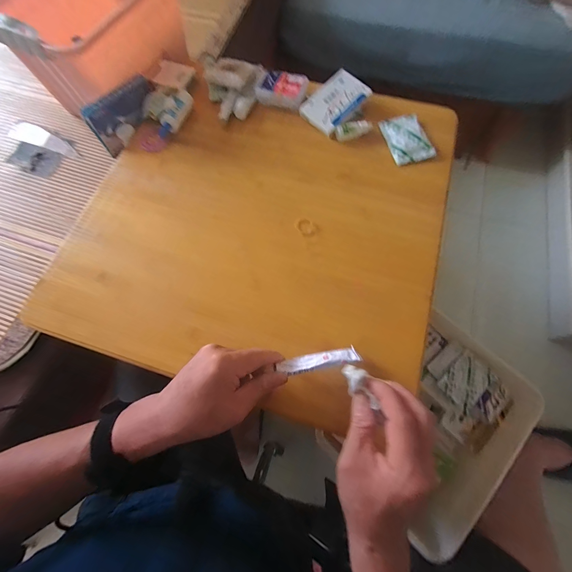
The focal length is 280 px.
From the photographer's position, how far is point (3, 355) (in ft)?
1.402

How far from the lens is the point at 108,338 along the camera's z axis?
38.1cm

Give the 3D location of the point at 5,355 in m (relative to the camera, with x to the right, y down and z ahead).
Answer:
(-0.430, 0.106, 0.427)

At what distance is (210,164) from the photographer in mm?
488

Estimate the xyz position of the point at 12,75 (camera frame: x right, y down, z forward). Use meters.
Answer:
(-0.660, -0.507, 0.674)

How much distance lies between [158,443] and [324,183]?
0.422 meters

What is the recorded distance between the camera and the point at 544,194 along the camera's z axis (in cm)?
101.0

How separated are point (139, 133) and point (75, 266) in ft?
0.876

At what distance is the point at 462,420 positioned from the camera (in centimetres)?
54.0

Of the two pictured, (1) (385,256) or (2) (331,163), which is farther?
(2) (331,163)

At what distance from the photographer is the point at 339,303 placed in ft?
1.302

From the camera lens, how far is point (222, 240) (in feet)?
1.441

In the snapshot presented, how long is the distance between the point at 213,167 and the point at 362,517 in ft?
1.683

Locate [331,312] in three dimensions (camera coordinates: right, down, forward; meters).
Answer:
(0.063, 0.037, 0.394)

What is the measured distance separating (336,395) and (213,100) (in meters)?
0.570

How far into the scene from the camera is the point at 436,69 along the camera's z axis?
97.5 centimetres

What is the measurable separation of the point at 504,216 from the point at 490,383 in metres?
0.841

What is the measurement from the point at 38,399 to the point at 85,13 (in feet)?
2.435

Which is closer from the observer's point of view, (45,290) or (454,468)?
(45,290)

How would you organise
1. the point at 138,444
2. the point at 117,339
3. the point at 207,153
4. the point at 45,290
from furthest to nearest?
1. the point at 207,153
2. the point at 45,290
3. the point at 117,339
4. the point at 138,444

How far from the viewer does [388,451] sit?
25.2 centimetres

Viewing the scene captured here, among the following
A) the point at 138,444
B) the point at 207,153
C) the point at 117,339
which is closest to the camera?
the point at 138,444

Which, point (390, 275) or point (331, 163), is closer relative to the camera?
point (390, 275)
